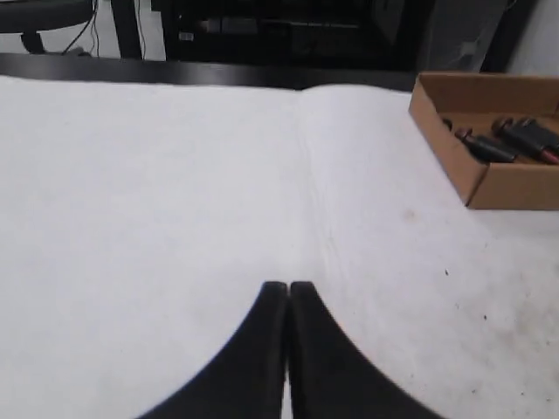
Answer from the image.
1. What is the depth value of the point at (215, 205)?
30.3 cm
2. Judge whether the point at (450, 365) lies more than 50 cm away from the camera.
No
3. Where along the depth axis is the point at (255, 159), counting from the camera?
34.9 cm
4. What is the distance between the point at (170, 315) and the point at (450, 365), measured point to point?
14.7 cm
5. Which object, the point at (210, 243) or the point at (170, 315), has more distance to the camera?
The point at (210, 243)
